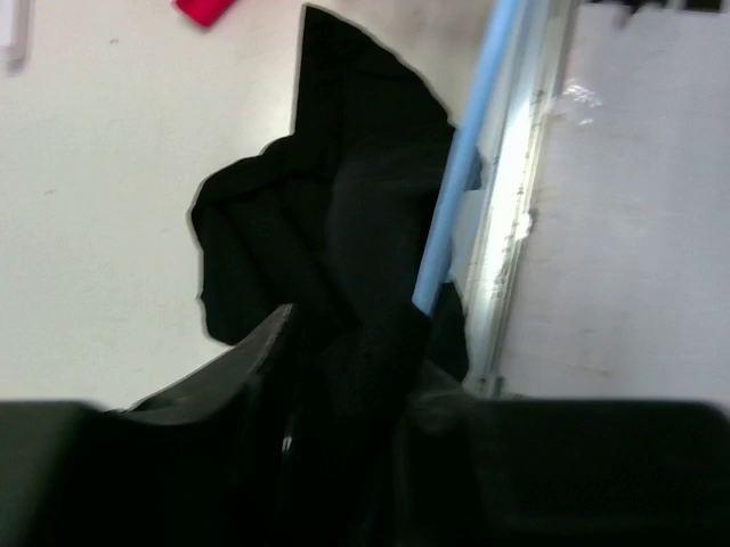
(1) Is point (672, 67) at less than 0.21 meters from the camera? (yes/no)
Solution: No.
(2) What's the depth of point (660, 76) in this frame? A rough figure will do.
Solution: Roughly 0.41 meters.
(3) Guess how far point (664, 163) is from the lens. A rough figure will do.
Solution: Roughly 0.40 meters.
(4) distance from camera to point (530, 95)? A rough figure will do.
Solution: Roughly 0.44 meters.
